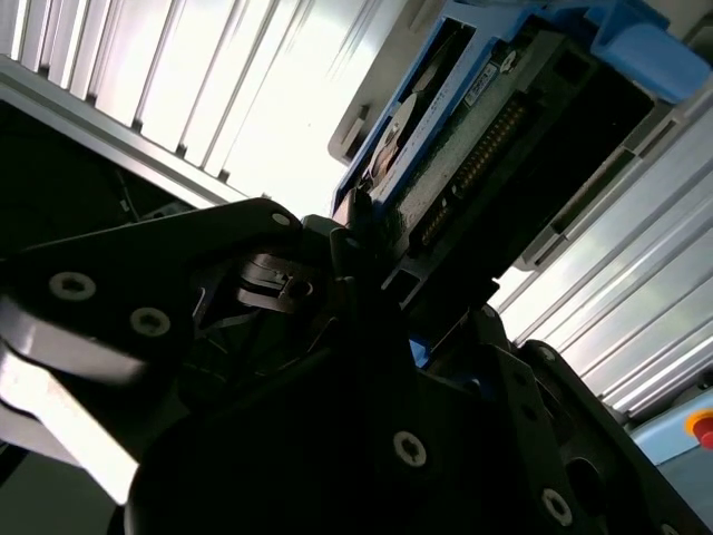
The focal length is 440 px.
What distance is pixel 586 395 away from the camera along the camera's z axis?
116 mm

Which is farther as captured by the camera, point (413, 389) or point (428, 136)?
point (428, 136)

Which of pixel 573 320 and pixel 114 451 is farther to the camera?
pixel 573 320

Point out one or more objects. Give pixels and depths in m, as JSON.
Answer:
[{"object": "disk", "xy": [478, 134], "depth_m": 0.111}]

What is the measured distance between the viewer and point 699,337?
414 millimetres

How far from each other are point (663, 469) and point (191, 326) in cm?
56.6

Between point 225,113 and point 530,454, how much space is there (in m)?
0.343

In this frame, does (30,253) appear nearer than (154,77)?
Yes

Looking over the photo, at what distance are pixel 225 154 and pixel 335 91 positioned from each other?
107 millimetres

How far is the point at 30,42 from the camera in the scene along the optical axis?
0.339 m

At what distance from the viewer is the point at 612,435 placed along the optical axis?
104 millimetres

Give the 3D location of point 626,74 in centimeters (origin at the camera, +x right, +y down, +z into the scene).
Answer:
(5.8, -4.1, 9.4)

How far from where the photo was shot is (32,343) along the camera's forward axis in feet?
0.213

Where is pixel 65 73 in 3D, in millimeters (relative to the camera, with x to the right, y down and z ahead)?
(-232, -154, 348)

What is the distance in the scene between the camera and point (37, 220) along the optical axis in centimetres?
134.9

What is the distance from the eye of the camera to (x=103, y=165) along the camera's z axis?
50.68 inches

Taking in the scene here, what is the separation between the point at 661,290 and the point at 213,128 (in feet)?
1.366

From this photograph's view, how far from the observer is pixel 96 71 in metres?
0.345
